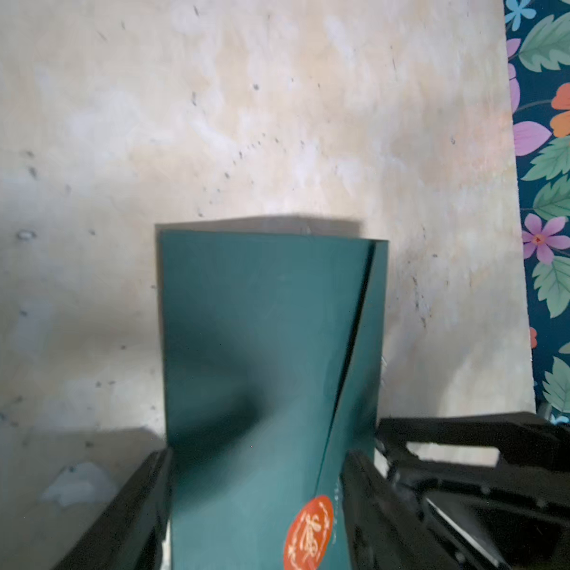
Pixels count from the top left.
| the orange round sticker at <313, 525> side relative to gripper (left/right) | right |
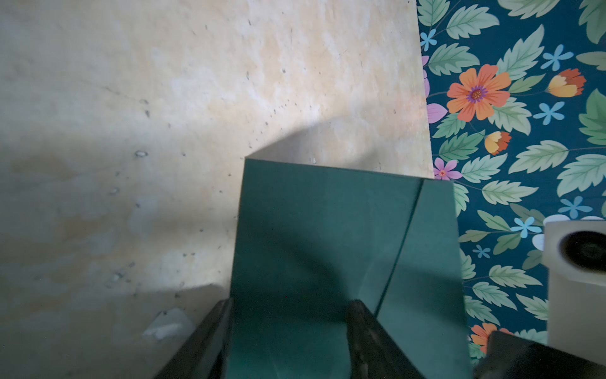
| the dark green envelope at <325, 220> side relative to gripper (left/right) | right |
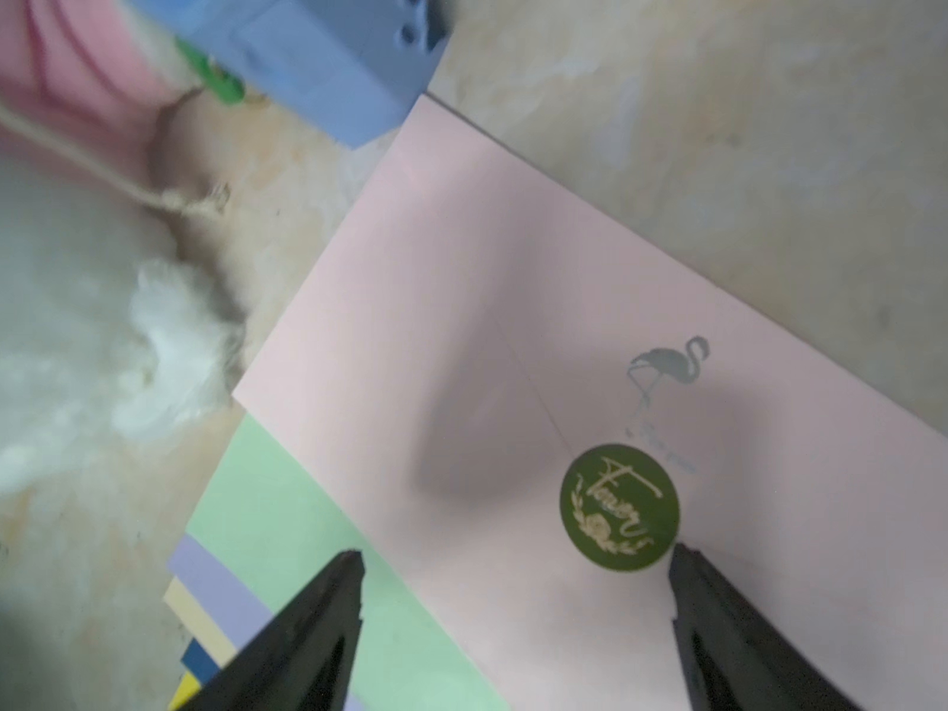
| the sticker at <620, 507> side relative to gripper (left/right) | right |
